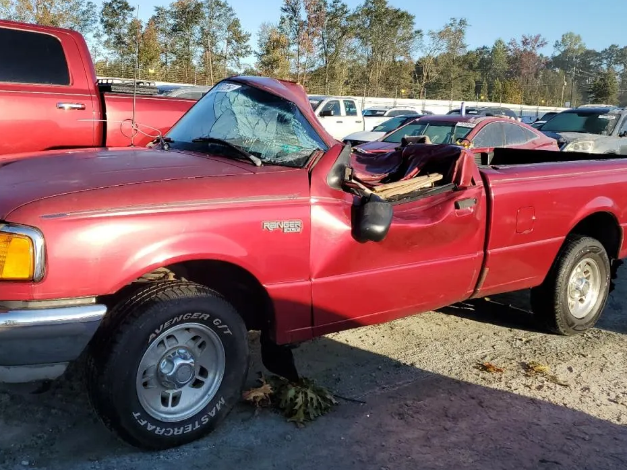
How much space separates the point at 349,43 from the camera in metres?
47.1

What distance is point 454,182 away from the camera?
3938mm

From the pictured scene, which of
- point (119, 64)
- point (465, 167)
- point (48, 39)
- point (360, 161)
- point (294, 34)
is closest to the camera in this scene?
point (465, 167)

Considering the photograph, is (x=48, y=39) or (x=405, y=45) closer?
(x=48, y=39)

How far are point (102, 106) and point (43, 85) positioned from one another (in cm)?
59

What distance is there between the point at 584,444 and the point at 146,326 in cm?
238

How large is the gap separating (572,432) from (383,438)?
3.50 ft

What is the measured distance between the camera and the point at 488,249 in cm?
413

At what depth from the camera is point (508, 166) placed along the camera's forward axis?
4449 mm

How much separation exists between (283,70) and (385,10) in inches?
490

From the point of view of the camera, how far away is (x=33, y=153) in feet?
11.3

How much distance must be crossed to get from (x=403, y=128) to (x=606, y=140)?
15.3 ft

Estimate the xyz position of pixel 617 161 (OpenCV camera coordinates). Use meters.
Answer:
(2.49, -0.61, 5.00)

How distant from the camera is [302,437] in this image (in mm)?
3170

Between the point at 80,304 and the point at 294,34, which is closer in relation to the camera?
the point at 80,304

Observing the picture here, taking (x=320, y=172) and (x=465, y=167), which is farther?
(x=465, y=167)

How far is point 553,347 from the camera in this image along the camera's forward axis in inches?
184

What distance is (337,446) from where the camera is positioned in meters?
3.11

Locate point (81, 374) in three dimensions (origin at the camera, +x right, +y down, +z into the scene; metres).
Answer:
(-1.42, 0.85, 3.64)

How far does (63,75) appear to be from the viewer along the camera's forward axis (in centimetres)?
586

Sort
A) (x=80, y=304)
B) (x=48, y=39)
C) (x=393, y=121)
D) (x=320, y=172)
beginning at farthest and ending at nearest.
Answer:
(x=393, y=121) → (x=48, y=39) → (x=320, y=172) → (x=80, y=304)

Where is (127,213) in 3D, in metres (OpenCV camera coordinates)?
(-0.81, -0.10, 2.57)

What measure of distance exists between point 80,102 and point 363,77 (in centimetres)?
4731
